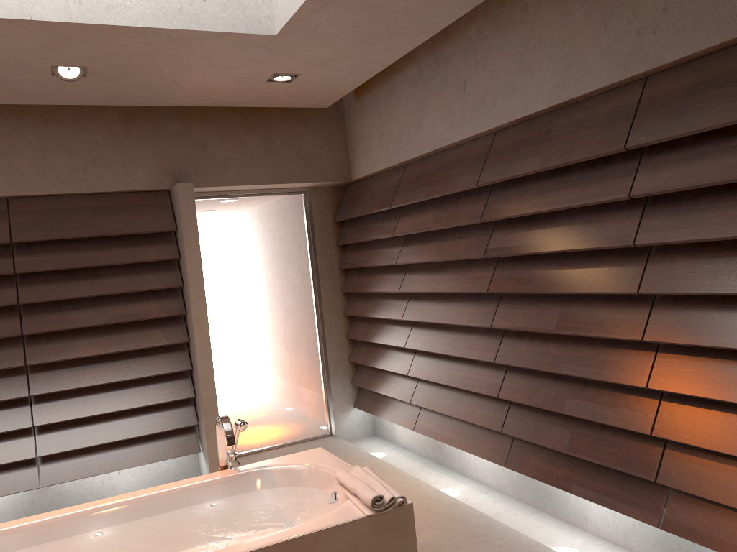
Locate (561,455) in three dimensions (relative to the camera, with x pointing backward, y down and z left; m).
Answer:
(-3.12, 0.88, -0.94)

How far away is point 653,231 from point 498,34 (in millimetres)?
1372

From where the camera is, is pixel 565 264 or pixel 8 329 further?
pixel 8 329

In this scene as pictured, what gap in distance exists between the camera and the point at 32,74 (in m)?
3.25

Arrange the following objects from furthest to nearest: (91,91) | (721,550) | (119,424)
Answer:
(119,424)
(91,91)
(721,550)

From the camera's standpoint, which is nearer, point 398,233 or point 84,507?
point 84,507

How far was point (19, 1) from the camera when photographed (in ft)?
8.49

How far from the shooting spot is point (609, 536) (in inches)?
119

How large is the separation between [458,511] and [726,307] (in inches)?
70.5

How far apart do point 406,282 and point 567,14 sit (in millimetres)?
1973

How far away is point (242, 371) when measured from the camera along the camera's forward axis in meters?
4.83

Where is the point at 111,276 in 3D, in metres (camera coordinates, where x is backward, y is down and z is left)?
(-4.16, 0.00, 1.68)

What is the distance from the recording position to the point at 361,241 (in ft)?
16.3

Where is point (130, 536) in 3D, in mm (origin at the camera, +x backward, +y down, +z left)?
(-2460, 1005, 917)

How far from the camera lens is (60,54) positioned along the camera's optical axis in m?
3.03

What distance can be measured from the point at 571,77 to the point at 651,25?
44 centimetres

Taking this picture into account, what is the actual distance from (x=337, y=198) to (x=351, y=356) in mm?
1285

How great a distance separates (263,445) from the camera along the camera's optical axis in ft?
16.1

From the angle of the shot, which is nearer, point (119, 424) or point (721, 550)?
point (721, 550)

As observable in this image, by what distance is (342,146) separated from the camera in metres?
4.92

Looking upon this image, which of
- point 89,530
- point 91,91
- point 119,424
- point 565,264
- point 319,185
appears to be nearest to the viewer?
point 89,530

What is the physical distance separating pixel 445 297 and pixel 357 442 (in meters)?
1.79

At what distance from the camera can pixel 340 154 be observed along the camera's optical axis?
4910 millimetres
